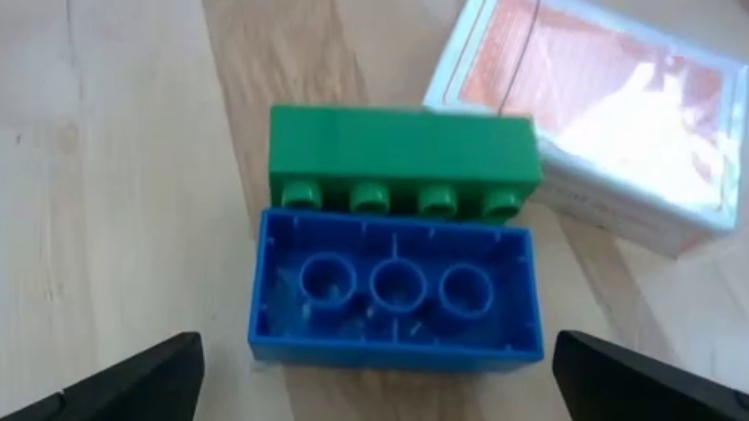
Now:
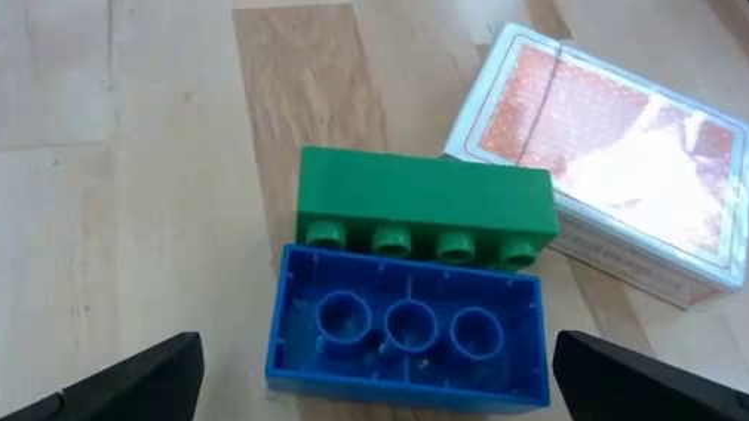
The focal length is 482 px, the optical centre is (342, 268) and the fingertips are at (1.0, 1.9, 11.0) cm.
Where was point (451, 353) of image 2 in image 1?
[441, 312]
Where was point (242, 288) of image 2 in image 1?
[220, 258]
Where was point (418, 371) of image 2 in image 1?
[408, 331]
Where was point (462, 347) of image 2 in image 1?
[452, 305]
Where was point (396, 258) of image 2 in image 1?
[379, 217]
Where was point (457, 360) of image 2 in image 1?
[448, 319]
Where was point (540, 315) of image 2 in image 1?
[531, 268]
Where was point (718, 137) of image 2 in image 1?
[707, 77]
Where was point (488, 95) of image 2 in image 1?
[467, 43]
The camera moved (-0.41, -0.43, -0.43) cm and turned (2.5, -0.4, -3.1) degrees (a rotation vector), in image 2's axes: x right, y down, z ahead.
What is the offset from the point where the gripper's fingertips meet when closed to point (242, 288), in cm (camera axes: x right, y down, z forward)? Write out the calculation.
Same point in image 1: (220, 258)
Lens distortion: small
Corrected for the turn = (220, 258) rotated by (-2.5, 0.4, 3.1) degrees = (224, 273)
Parallax in x = 224 − 242 = -18 px
Pixels from centre = 224 − 342 = -118 px
Depth = (focal length × move right − pixels from centre × move ahead) / parallax = (482 × (-0.41) − (-118) × (-0.43)) / (-18) = (-197.62 − 50.74) / (-18) = -248.36 / (-18) = 13.8 cm
Right of the camera = (x − centre x) × depth / focal length = (242 − 342) × 13.8 / 482 = -2.9 cm
Down from the camera = (y − centre y) × depth / focal length = (288 − 268) × 13.8 / 482 = 0.6 cm
From the fingertips = (right, down, depth) − fingertips = (-2.9, 0.6, 13.8) − (1.0, 1.9, 11.0) = (-3.9, -1.3, 2.8) cm
Would the fingertips close on that exact spot? no
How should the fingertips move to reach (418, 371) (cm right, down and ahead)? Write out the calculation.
Same point in image 1: (408, 331)
Lens distortion: small
Corrected for the turn = (408, 331) rotated by (-2.5, 0.4, 3.1) degrees = (408, 356)
Parallax in y = 356 − 371 = -15 px
Pixels from centre = 356 − 268 = 88 px
Depth = (focal length × move down − pixels from centre × move ahead) / parallax = (482 × (-0.43) − 88 × (-0.43)) / (-15) = (-207.26 − (-37.84)) / (-15) = -169.42 / (-15) = 11.3 cm
Right of the camera = (x − centre x) × depth / focal length = (418 − 342) × 11.3 / 482 = 1.8 cm
Down from the camera = (y − centre y) × depth / focal length = (371 − 268) × 11.3 / 482 = 2.4 cm
From the fingertips = (right, down, depth) − fingertips = (1.8, 2.4, 11.3) − (1.0, 1.9, 11.0) = (0.8, 0.5, 0.3) cm
Would the fingertips close on that exact spot? yes
